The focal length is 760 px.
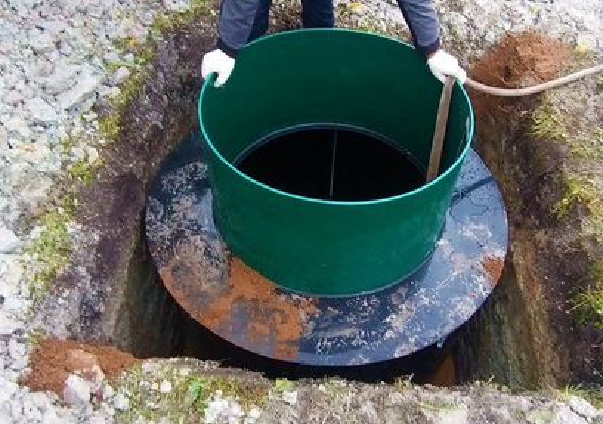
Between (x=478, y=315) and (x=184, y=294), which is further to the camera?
(x=478, y=315)

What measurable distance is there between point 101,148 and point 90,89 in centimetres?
23

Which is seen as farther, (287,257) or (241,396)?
(287,257)

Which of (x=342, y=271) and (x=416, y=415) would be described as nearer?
(x=416, y=415)

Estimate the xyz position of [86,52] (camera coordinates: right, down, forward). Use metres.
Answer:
(-0.79, -0.59, 2.84)

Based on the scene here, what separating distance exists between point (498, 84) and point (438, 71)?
76 centimetres

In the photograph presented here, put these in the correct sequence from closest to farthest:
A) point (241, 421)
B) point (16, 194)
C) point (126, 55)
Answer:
point (241, 421)
point (16, 194)
point (126, 55)

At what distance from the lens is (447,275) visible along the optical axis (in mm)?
2773

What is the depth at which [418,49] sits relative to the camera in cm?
263

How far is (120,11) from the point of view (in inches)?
118

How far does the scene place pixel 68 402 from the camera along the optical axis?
2057mm

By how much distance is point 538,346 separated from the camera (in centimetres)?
266

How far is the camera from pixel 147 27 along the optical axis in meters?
2.99

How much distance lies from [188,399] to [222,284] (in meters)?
0.63

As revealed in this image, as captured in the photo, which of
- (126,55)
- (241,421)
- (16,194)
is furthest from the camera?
(126,55)

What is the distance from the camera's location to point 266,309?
2.64 meters

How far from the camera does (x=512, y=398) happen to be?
2196 millimetres

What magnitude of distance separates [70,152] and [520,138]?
5.69 ft

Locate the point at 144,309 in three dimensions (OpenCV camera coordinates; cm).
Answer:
(-59, 36, 289)

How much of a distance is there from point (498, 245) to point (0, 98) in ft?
6.05

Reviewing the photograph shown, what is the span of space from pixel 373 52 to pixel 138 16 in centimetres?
94

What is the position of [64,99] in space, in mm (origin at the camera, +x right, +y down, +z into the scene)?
(-829, -395, 2700)

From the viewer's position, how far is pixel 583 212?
267 centimetres
